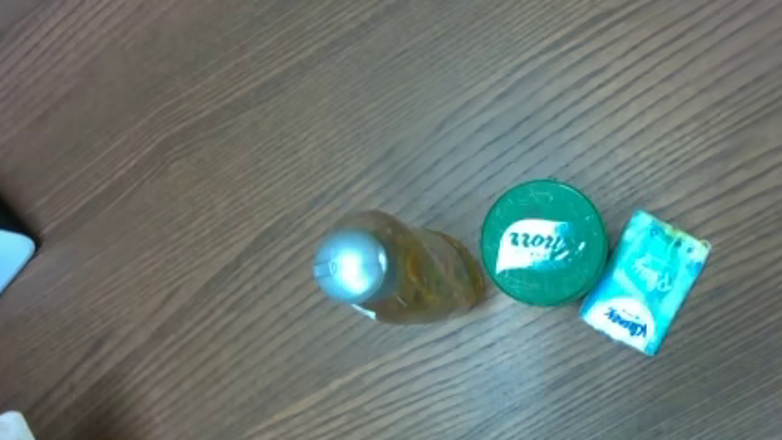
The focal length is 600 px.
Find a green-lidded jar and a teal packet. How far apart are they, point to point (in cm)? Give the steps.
Green-lidded jar: at (544, 235), depth ~ 29.7 cm
Teal packet: at (634, 301), depth ~ 34.7 cm
Gap across the image ~ 6.7 cm
Depth gap = 34.7 - 29.7 = 5.0 cm
Distance = sqrt(gap across the image**2 + depth gap**2) = sqrt(6.7**2 + 5.0**2) = 8.4 cm
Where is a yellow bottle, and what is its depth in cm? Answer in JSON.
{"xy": [394, 268], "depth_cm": 24.0}
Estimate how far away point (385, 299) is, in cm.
24.9
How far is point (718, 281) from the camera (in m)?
0.366
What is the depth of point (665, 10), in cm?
37.4
